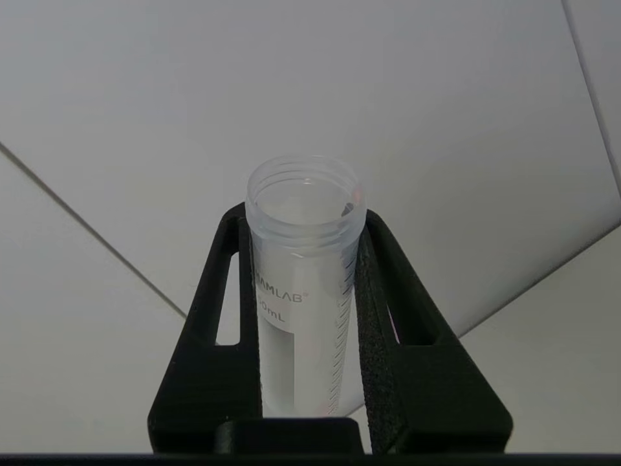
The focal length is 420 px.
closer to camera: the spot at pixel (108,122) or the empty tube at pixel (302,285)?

Closer: the empty tube at pixel (302,285)

